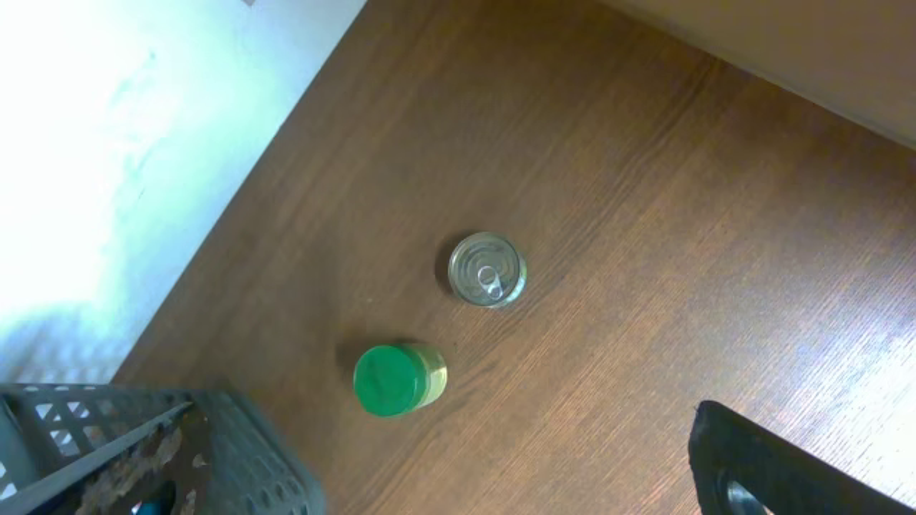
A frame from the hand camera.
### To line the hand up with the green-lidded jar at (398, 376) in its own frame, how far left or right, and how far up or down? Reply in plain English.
It's 52 millimeters to the left and 205 millimeters down.

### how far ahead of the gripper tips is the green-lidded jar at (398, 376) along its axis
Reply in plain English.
Roughly 267 millimeters.

